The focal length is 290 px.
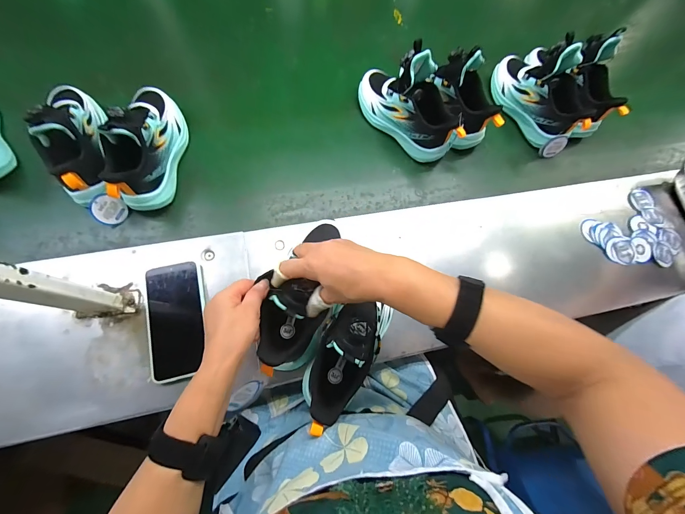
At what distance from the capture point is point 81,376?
397 mm

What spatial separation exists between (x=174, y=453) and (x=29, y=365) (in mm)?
291

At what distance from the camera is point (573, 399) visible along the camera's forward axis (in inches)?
8.97

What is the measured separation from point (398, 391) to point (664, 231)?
1.866 ft

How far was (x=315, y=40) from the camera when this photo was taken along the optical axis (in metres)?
0.667

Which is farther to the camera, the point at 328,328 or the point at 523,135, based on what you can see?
the point at 523,135

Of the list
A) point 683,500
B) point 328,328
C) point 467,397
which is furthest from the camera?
point 467,397

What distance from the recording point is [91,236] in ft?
1.514

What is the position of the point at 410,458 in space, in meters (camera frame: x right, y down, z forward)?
(0.055, 0.163, 0.234)

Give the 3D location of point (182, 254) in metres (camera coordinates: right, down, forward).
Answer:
(-0.245, -0.004, 0.444)

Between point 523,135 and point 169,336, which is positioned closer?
point 169,336

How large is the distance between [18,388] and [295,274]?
16.49 inches

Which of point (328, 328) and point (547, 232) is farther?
point (547, 232)

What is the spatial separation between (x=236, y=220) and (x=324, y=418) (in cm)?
35.5

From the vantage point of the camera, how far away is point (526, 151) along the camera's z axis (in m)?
0.600

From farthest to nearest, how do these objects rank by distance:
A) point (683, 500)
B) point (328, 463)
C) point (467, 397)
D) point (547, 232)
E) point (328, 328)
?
point (467, 397)
point (547, 232)
point (328, 328)
point (328, 463)
point (683, 500)

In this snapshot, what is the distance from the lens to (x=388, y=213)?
0.516 metres

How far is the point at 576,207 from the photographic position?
0.535 metres

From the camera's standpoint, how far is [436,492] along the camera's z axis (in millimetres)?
182

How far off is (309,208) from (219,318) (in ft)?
0.855

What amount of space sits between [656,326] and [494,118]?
436mm

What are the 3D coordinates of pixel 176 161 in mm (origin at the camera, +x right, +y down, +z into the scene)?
(-281, -162, 491)

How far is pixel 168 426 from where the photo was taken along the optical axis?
265mm
